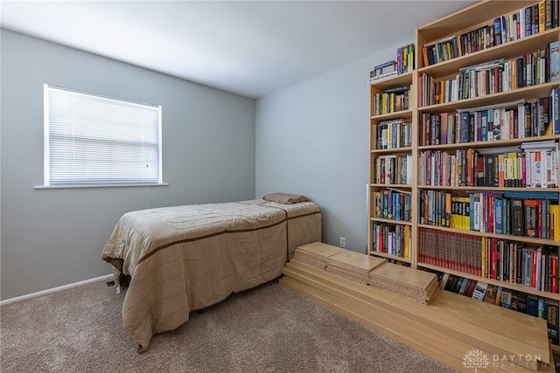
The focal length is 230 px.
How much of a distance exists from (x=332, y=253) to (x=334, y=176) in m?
0.97

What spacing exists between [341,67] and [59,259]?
3607 millimetres

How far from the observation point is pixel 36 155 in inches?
85.8

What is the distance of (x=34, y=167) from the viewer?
2.17 meters

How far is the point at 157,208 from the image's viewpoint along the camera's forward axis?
269cm

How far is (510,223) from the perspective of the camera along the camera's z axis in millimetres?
1549

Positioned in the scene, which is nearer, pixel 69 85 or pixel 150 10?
pixel 150 10

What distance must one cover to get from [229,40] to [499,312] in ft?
9.67

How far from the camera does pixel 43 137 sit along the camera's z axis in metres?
2.21

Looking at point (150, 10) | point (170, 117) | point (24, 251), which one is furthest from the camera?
point (170, 117)

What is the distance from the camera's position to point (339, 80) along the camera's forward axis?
273cm

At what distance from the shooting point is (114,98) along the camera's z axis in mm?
2582

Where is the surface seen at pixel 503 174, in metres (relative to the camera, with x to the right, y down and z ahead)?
(1.52, -0.08, 1.58)

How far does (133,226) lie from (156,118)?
158 cm

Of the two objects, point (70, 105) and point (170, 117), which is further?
point (170, 117)

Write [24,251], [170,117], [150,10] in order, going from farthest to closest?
[170,117]
[24,251]
[150,10]

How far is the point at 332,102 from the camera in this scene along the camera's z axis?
110 inches

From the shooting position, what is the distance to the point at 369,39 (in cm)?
219

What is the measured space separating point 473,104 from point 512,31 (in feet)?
1.55

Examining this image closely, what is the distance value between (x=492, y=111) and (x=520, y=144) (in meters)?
0.29

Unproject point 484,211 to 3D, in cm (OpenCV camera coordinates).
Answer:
(145, 18, 165)

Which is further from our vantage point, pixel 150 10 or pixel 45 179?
pixel 45 179

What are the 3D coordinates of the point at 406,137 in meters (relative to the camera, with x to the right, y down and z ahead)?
(1.11, -0.43, 2.04)
